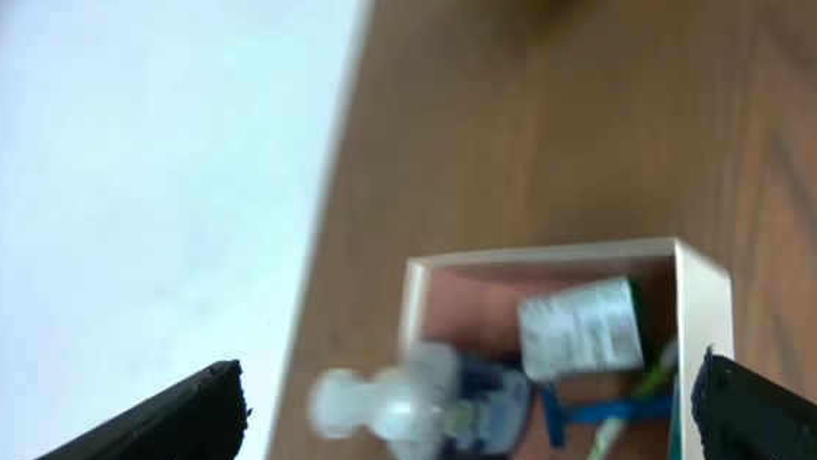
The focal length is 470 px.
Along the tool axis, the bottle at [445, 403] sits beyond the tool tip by 14 cm.
